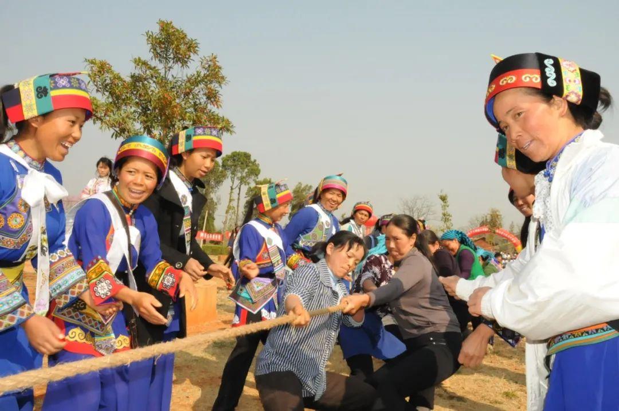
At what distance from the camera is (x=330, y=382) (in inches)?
132

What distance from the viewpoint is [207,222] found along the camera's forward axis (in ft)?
125

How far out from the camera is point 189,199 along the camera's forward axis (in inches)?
156

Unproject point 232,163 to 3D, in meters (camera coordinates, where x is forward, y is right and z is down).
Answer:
(40.47, -6.17, -3.37)

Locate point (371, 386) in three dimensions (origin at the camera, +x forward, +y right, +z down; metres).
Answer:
(3.47, 0.43, 1.25)

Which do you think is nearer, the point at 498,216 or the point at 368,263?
the point at 368,263

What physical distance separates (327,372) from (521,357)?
5689 mm

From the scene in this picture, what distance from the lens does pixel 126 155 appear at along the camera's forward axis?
3.22m

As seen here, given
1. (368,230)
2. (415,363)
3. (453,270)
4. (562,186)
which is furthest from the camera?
(368,230)

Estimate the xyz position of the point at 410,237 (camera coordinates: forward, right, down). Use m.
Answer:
(4.71, 0.95, 0.30)

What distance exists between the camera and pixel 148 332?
3268 millimetres

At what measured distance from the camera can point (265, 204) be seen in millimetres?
5406

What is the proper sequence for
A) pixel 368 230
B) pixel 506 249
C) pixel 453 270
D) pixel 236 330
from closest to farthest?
pixel 236 330 → pixel 453 270 → pixel 368 230 → pixel 506 249

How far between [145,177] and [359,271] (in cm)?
323

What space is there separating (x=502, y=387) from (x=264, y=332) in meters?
3.28

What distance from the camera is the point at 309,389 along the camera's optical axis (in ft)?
10.5

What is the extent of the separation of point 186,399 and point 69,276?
105 inches

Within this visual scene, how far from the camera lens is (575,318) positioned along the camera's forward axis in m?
1.63

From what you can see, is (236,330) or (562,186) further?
(236,330)

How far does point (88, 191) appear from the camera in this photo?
770 centimetres

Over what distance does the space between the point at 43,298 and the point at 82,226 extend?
20.5 inches

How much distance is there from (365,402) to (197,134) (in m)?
2.50

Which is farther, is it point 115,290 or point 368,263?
point 368,263
